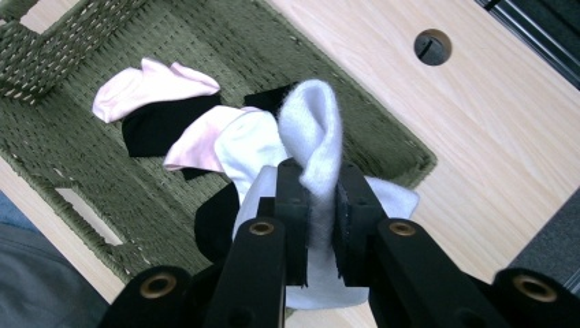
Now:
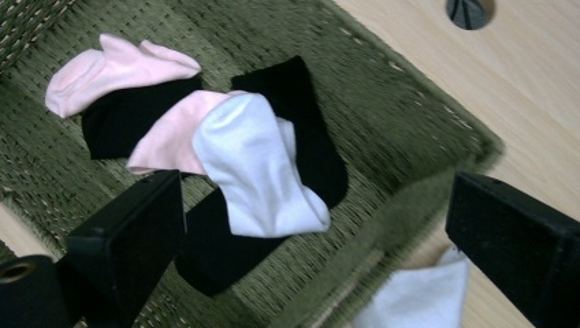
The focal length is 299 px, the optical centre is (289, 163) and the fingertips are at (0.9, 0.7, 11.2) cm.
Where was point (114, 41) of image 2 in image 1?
[152, 63]
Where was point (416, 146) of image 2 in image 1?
[385, 156]
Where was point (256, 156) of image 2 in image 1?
[264, 159]
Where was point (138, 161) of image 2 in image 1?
[172, 160]
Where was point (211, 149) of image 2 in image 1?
[230, 153]
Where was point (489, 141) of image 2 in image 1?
[428, 156]
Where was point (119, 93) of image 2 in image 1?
[154, 105]
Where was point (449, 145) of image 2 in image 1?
[405, 156]
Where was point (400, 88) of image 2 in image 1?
[371, 115]
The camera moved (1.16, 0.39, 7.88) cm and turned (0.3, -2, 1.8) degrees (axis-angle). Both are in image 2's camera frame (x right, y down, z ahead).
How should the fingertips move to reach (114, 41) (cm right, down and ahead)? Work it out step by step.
In image 1: (152, 63)
Lens distortion: small
Corrected for the turn = (152, 63) rotated by (-0.3, 2, -1.8) degrees = (162, 70)
Parallax in x = 162 − 114 = 48 px
Pixels from centre = 162 − 289 = -127 px
Depth = (focal length × move right − pixels from centre × move ahead) ÷ parallax = (299 × 1.16 − (-127) × 7.88) ÷ 48 = (346.84 − (-1000.76)) ÷ 48 = 1347.6 ÷ 48 = 28.1 cm
Right of the camera ≈ -16.7 cm
Down from the camera ≈ -11.6 cm
Offset = (right, down, depth) − fingertips = (-16.7, -11.6, 28.1) − (0.9, 0.7, 11.2) = (-17.6, -12.3, 16.9) cm
Would closing now pinch that exact spot? no
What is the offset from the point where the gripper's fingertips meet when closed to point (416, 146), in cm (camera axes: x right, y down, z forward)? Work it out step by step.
In image 1: (385, 156)
Lens distortion: small
Corrected for the turn = (385, 156) rotated by (-0.3, 2, -1.8) degrees = (396, 154)
Parallax in x = 396 − 416 = -20 px
Pixels from centre = 396 − 289 = 107 px
Depth = (focal length × move right − pixels from centre × move ahead) ÷ parallax = (299 × 1.16 − 107 × 7.88) ÷ (-20) = (346.84 − 843.16) ÷ (-20) = -496.32 ÷ (-20) = 24.8 cm
Right of the camera = (x − centre x) × depth ÷ focal length = (416 − 289) × 24.8 ÷ 299 = 10.5 cm
Down from the camera = (y − centre y) × depth ÷ focal length = (146 − 163) × 24.8 ÷ 299 = -1.4 cm
Offset = (right, down, depth) − fingertips = (10.5, -1.4, 24.8) − (0.9, 0.7, 11.2) = (9.6, -2.1, 13.6) cm
Would closing now pinch that exact spot? no
